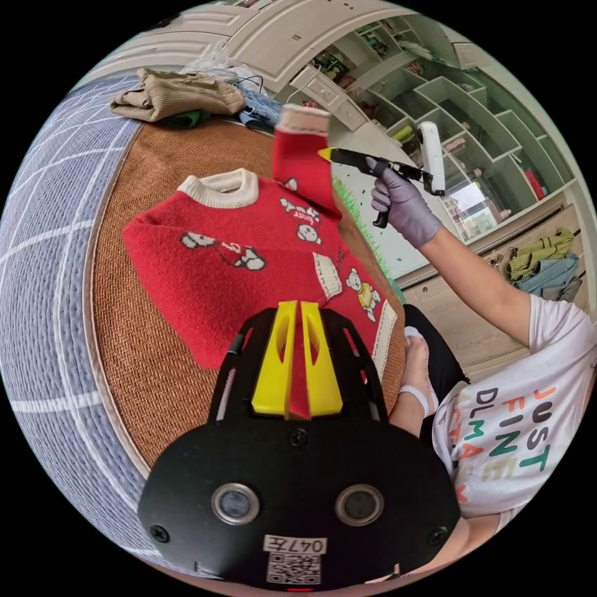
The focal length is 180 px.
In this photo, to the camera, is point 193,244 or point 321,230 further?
point 321,230

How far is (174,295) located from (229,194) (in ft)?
0.966

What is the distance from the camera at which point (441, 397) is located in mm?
535

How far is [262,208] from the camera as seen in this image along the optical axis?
1.379 feet

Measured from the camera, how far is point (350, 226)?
2.452 ft

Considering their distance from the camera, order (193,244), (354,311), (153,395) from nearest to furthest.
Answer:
(153,395) < (193,244) < (354,311)

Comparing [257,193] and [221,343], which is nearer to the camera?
[221,343]

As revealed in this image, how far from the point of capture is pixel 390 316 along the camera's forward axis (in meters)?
0.649

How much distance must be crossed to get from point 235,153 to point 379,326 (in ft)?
2.673

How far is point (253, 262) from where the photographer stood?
343mm

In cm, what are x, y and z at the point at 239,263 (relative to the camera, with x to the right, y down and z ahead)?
(-11.6, -7.7, 31.8)

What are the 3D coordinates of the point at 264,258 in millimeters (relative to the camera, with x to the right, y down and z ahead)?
(-76, -99, 366)

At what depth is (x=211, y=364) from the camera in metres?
0.233

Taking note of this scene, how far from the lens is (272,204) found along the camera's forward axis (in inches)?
17.76

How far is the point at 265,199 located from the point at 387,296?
0.606 meters

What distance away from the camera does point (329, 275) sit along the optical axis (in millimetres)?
496

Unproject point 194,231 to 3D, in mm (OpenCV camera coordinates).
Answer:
(-197, -136, 277)

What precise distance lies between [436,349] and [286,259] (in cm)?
76.4

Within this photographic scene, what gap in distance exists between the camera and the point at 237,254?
1.055 ft

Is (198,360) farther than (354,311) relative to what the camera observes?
No

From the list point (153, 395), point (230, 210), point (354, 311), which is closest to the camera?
point (153, 395)

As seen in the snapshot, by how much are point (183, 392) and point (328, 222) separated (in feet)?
2.059

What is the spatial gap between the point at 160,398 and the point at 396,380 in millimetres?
686
